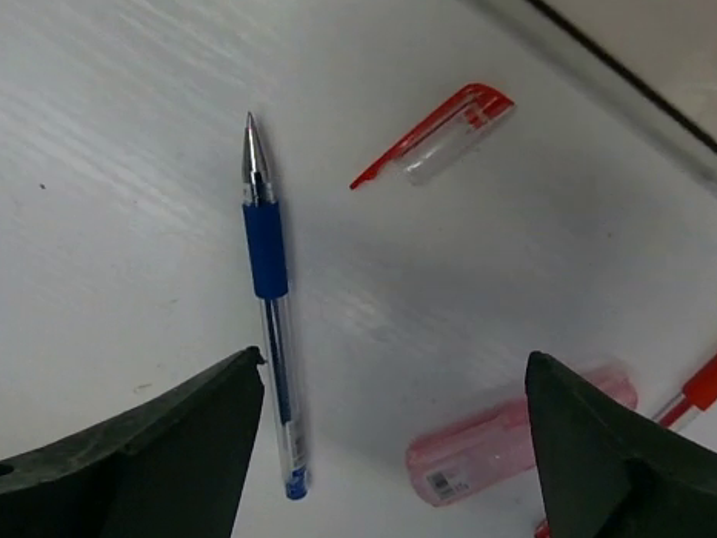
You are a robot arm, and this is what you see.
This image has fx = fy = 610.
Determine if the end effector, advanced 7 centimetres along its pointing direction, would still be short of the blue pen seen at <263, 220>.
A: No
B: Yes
A: No
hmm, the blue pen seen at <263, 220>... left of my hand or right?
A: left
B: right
A: left
